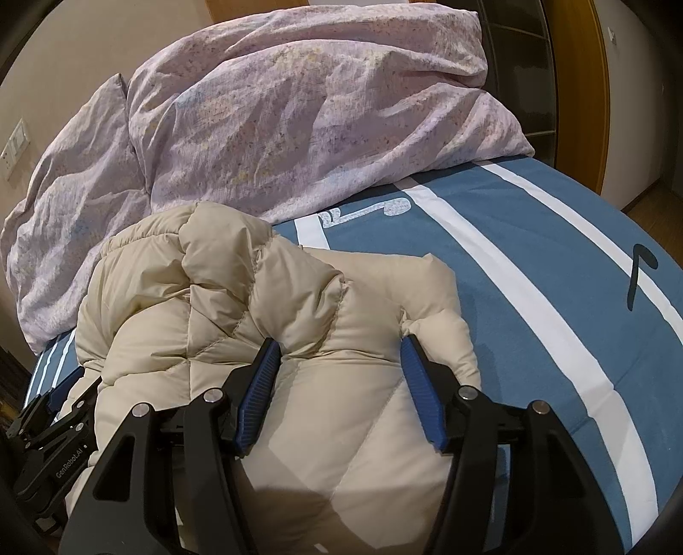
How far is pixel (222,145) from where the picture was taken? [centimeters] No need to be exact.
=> Somewhere near 26 cm.
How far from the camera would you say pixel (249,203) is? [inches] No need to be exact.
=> Roughly 12 in.
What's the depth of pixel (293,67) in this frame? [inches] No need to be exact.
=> 9 in.
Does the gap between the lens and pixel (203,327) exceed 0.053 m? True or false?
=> true
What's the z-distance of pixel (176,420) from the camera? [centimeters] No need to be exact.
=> The depth is 6 cm.
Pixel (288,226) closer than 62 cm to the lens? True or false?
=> true
